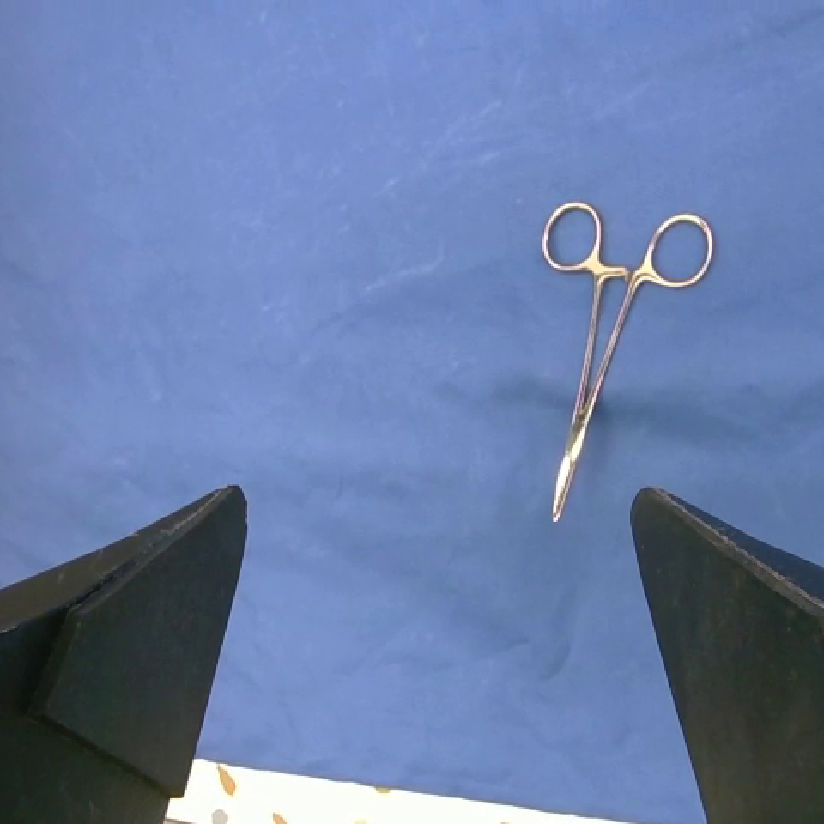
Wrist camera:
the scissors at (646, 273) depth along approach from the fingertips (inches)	5.1
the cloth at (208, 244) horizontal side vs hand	left
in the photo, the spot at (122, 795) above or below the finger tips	below
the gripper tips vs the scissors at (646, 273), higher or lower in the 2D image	lower
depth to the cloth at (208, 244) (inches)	13.2
